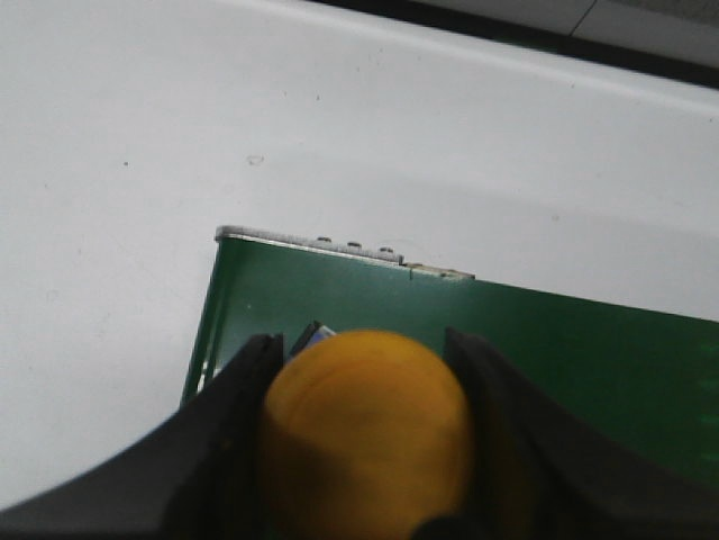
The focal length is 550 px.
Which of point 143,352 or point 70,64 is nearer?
point 143,352

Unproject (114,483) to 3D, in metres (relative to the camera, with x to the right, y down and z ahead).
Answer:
(-0.030, 0.029, 0.068)

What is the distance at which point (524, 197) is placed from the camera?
0.332m

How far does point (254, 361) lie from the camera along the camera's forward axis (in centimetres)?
10.7

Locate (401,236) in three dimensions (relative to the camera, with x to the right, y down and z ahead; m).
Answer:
(0.024, -0.005, 0.314)

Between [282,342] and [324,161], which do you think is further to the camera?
[324,161]

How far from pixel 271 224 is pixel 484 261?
0.404ft

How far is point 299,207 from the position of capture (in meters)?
0.311

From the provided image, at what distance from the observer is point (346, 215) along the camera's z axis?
0.314m

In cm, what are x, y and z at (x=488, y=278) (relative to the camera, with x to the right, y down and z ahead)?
(7.3, 1.9, 31.3)

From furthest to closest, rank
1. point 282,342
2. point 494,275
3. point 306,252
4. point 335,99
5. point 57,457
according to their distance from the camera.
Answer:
point 335,99 > point 494,275 > point 57,457 > point 306,252 > point 282,342

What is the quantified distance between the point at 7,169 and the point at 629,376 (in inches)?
12.76

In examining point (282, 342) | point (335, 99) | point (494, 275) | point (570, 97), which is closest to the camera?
point (282, 342)

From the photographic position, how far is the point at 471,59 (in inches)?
14.08

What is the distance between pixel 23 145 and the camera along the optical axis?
302 mm

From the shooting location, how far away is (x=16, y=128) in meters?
0.305

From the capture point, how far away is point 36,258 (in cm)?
28.6

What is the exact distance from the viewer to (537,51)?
367 mm

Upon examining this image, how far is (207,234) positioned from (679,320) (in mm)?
234

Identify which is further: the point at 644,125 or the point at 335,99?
the point at 644,125

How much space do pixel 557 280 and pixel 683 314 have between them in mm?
77

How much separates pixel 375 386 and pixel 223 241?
150 mm

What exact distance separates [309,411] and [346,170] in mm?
237
